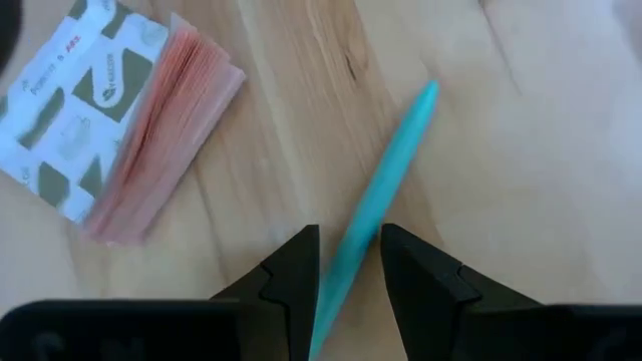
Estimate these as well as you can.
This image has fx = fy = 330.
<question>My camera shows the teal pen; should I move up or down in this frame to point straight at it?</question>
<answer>down</answer>
